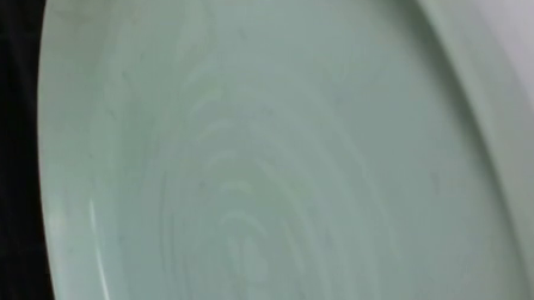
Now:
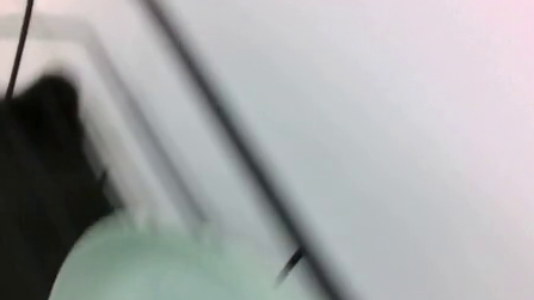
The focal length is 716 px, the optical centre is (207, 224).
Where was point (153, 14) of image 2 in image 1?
out of view
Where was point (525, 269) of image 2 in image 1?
out of view
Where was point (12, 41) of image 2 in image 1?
out of view
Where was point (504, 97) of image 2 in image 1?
out of view
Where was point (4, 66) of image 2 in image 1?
out of view
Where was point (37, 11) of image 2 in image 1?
out of view
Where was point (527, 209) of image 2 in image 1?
out of view
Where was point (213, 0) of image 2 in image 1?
out of view
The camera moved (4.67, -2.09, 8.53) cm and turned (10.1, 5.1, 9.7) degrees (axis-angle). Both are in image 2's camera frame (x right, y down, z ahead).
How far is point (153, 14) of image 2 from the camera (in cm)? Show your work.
Same point in image 1: out of view, so can't triangulate
Estimated depth ≈ 42.4 cm
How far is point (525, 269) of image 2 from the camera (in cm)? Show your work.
Same point in image 1: out of view, so can't triangulate
Estimated depth ≈ 28.9 cm
